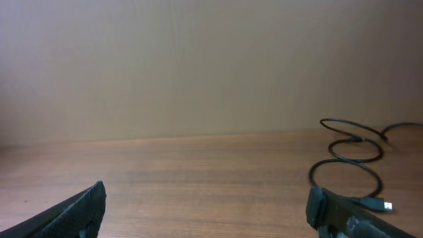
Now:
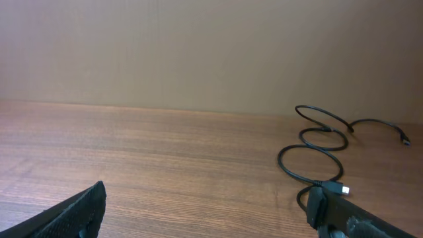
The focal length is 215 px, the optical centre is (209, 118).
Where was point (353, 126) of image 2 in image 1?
[386, 133]
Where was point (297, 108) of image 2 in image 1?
[321, 121]
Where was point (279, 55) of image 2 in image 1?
[296, 72]
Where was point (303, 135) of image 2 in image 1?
[333, 148]
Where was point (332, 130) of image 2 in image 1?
[363, 140]
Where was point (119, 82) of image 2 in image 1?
[146, 116]
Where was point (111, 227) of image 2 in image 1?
out of view
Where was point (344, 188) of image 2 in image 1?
[385, 203]
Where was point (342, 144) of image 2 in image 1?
[377, 154]
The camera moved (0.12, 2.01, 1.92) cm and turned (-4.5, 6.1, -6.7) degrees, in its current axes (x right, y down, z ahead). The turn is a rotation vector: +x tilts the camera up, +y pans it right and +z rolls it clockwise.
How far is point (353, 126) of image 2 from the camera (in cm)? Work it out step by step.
Same point in image 1: (386, 133)
Lens distortion: small
Without the rotation = (386, 133) rotated by (4.5, -6.1, 6.7) degrees = (348, 133)
Shift in y = 133 - 126 = 7 px, too small to triangulate
Depth ≈ 56.9 cm
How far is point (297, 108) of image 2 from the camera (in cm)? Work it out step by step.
Same point in image 1: (321, 121)
Lens distortion: small
Without the rotation = (321, 121) rotated by (4.5, -6.1, 6.7) degrees = (293, 116)
Shift in y = 116 - 108 = 8 px, too small to triangulate
Depth ≈ 60.1 cm
